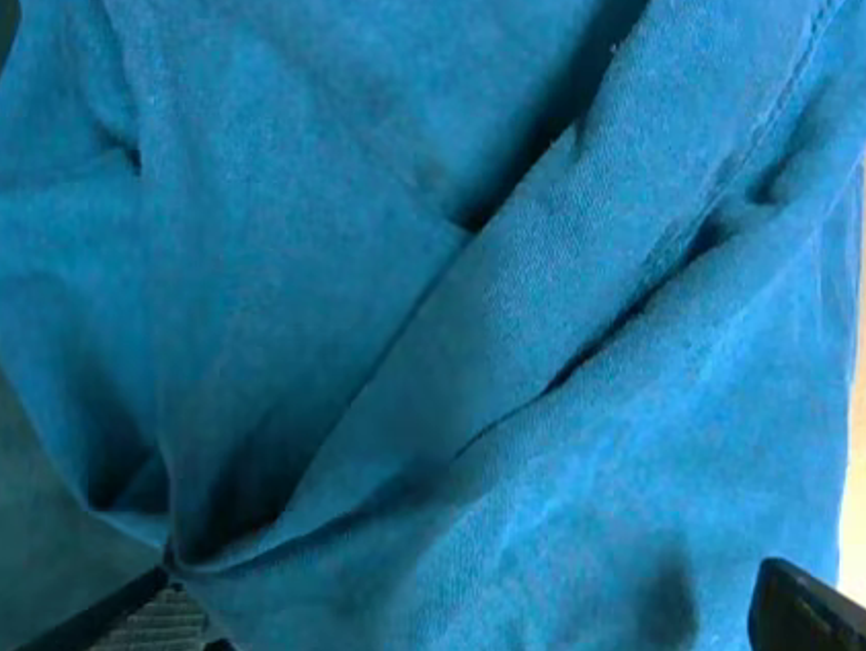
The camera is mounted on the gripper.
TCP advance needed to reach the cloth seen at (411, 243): 3.9 cm
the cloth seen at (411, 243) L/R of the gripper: Left
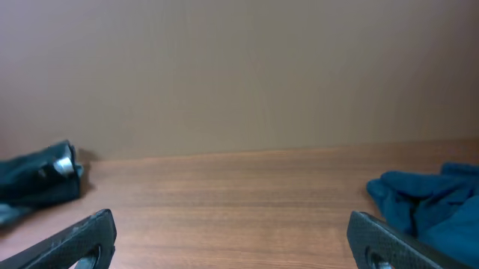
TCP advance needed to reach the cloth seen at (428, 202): 17.6 cm
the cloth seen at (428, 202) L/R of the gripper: Right
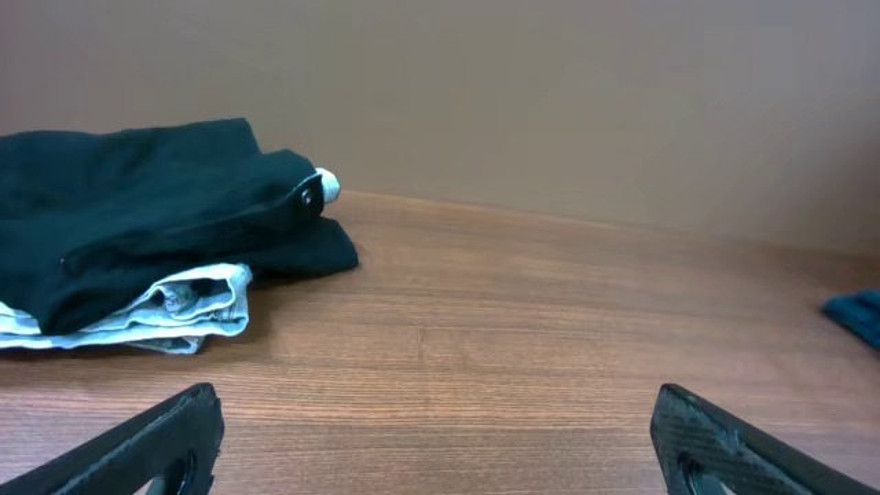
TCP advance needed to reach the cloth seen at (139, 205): 23.2 cm
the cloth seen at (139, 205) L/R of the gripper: Left
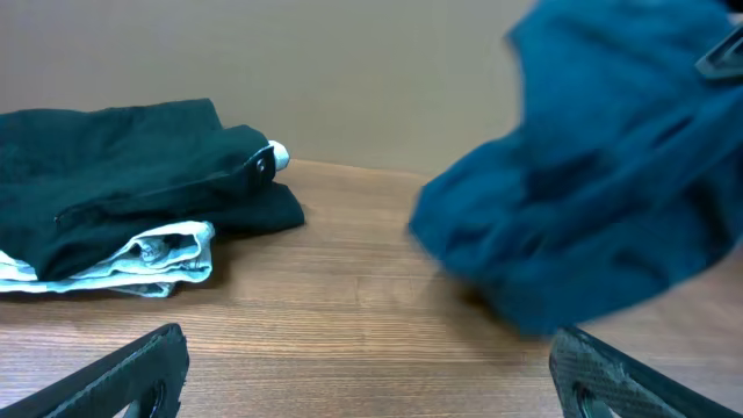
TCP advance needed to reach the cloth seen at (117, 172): 23.3 cm
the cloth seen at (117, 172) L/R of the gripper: Left
